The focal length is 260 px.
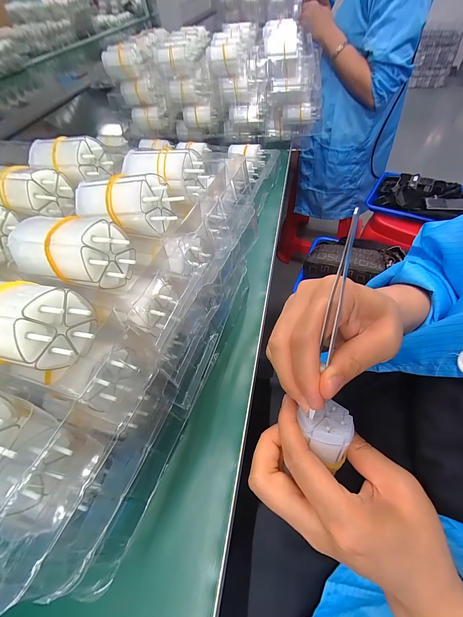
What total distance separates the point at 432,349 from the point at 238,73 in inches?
22.73

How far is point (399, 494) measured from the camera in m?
0.14

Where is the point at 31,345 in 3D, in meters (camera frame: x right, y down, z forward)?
(-0.087, 0.017, 0.126)

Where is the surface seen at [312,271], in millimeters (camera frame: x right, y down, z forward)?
(205, -88, 639)

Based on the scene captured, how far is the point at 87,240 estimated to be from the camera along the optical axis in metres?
0.16

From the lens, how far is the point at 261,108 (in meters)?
0.52

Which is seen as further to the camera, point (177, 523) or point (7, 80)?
point (7, 80)

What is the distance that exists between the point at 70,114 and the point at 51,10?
552mm

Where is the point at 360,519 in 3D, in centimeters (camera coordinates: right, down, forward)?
(6.6, 10.8, 12.4)

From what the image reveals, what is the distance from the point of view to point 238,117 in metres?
0.54

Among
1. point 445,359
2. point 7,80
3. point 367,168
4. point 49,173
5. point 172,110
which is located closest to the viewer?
point 445,359

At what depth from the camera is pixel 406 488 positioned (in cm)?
14.4

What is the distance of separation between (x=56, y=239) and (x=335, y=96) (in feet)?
3.31

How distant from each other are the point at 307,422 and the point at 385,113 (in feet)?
3.46

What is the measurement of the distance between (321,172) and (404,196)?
1.025ft

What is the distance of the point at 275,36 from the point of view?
576mm

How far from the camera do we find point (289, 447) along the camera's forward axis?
0.15 meters

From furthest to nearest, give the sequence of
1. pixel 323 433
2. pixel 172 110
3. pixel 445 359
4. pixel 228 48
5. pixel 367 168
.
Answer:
1. pixel 367 168
2. pixel 172 110
3. pixel 228 48
4. pixel 445 359
5. pixel 323 433

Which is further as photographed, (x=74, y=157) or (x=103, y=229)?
(x=74, y=157)

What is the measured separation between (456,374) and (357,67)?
99.5 centimetres

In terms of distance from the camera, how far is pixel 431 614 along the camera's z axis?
0.12 meters

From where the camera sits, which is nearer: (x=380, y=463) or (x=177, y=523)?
(x=380, y=463)

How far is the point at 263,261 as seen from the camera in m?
0.35
